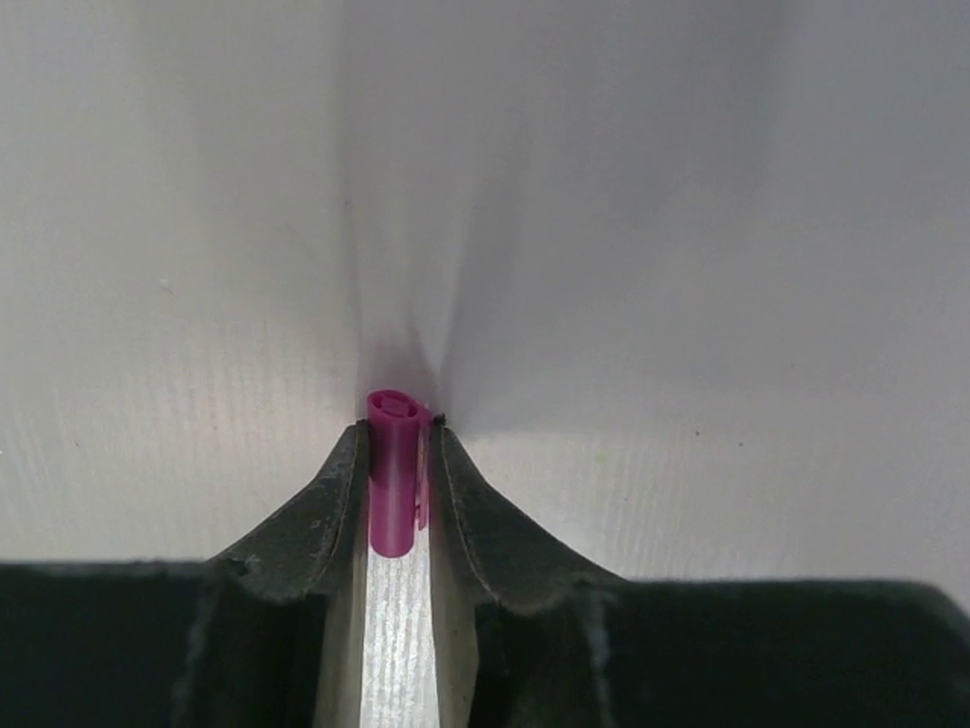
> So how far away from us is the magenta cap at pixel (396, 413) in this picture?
148 mm
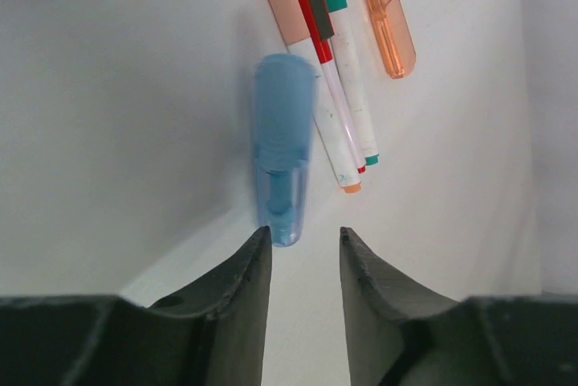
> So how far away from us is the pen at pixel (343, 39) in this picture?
193 mm
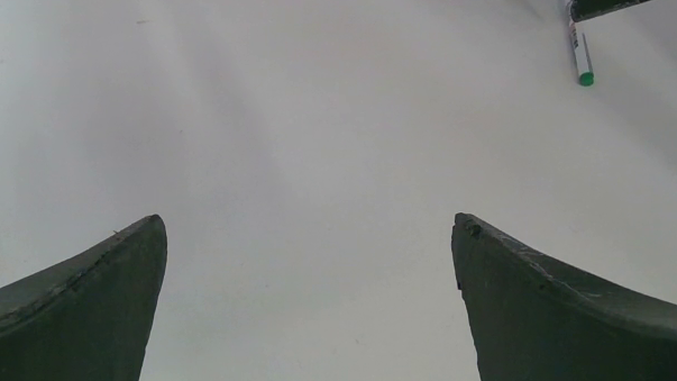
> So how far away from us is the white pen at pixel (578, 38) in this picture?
417 mm
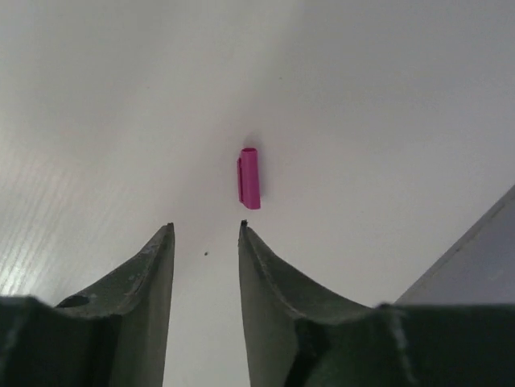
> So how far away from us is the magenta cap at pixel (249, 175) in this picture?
229 mm
